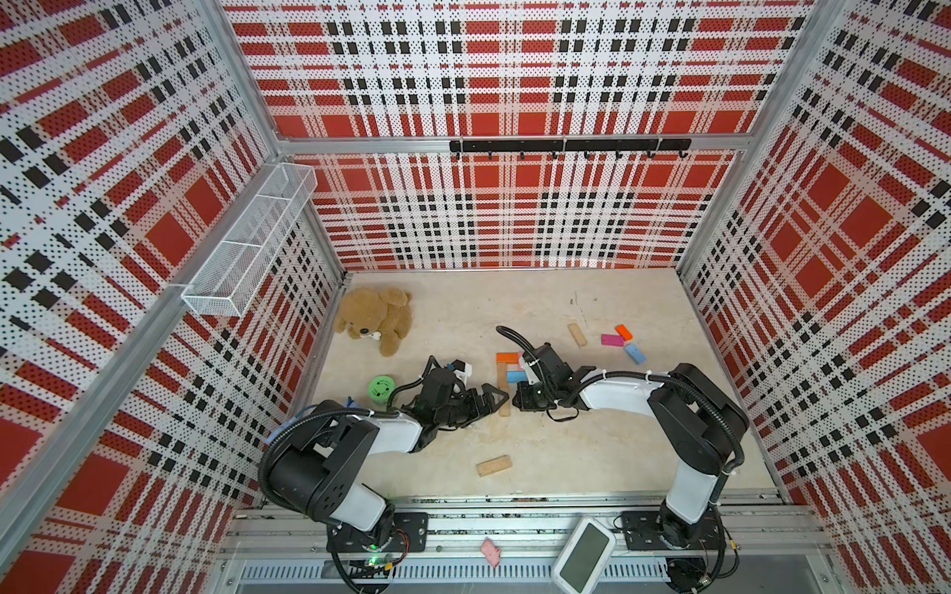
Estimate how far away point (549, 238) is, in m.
1.199
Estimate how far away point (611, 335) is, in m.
1.074
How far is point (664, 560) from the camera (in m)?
0.722
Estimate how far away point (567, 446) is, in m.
0.872
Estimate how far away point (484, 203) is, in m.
1.079
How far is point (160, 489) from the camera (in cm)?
60.9
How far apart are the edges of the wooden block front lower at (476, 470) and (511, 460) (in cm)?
8.3
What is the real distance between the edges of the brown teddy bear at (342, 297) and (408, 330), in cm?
22.3
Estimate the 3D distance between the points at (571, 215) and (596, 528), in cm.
82.6
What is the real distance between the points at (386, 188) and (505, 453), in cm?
77.9
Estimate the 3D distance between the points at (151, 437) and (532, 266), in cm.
103.4
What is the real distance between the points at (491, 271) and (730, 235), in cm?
72.4
